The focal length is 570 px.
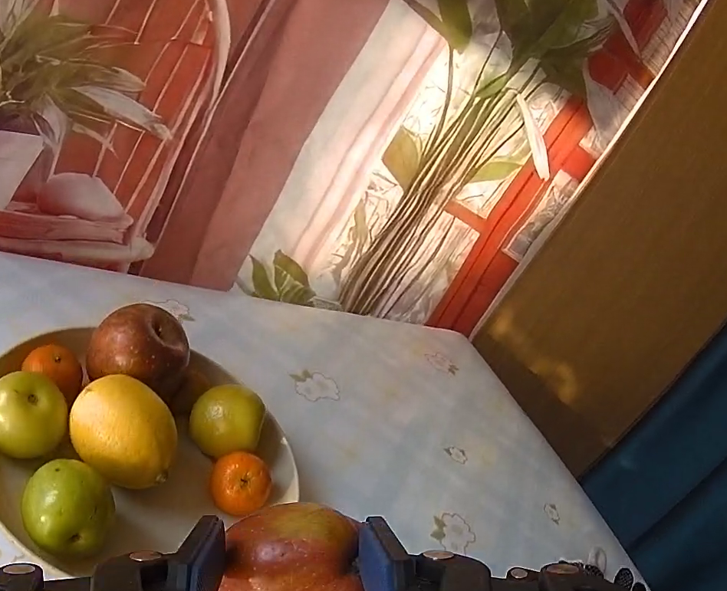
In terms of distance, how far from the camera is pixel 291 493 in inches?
12.64

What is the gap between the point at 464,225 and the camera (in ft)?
2.424

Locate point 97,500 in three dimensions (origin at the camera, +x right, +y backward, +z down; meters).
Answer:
(-0.120, -0.227, 0.090)

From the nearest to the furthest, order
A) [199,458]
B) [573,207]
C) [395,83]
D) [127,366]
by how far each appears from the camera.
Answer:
[127,366] < [199,458] < [395,83] < [573,207]

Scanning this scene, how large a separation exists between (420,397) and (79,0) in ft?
1.564

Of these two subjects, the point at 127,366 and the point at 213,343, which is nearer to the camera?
the point at 127,366

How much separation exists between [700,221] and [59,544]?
85.2 centimetres

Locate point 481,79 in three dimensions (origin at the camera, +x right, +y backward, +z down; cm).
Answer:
(13.9, -61.6, -24.9)

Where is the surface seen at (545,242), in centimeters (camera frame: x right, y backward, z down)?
(26.5, -80.8, -8.3)

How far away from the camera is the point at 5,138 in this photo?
44.0cm

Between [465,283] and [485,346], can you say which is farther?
[485,346]

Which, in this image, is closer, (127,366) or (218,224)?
(127,366)

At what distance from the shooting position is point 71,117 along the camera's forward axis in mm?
459

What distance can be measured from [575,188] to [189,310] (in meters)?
0.561

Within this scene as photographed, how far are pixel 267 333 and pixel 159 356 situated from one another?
0.617 ft

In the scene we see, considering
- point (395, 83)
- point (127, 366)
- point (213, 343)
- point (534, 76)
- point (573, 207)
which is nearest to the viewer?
point (127, 366)

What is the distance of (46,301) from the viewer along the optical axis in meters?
0.381

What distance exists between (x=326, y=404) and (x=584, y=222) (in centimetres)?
51.9

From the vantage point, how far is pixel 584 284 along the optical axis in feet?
2.672

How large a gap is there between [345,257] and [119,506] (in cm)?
47.5

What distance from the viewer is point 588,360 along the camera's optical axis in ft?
2.796

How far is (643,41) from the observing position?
2.096 ft

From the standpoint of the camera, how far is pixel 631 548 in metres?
0.759
